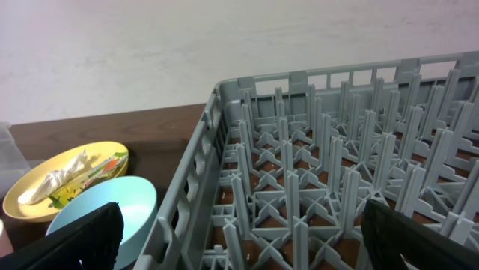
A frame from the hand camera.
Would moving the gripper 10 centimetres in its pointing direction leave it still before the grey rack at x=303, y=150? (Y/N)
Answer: Y
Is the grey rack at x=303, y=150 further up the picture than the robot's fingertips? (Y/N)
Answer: Y.
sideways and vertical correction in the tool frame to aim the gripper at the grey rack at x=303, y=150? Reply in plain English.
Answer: It's 9.8 centimetres to the right and 10.3 centimetres down in the gripper's frame.
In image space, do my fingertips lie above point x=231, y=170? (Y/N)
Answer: N.
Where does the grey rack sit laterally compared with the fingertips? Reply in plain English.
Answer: I'd say 9.8 centimetres to the right.
